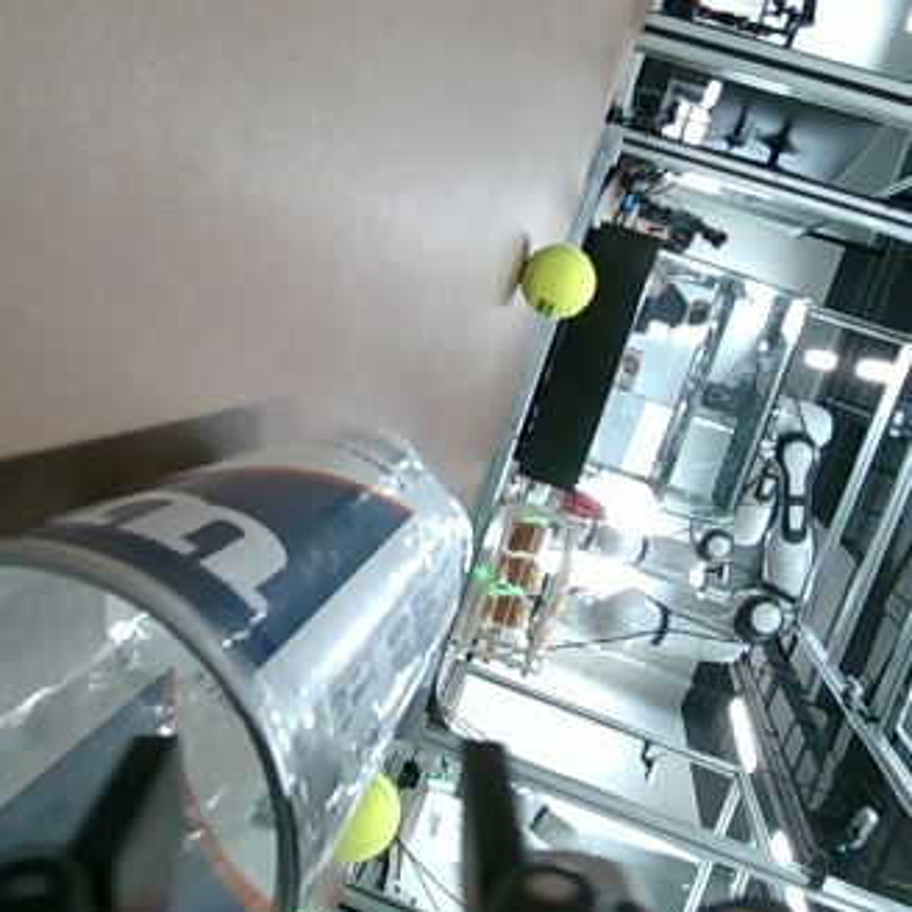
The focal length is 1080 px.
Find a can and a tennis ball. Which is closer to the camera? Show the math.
Can: pixel (257, 604), depth ~ 15.4 cm
Tennis ball: pixel (560, 276), depth ~ 95.2 cm
Depths: 15.4 < 95.2
Closer: can
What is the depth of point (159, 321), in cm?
22.4
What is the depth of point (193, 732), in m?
0.22
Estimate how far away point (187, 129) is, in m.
0.21
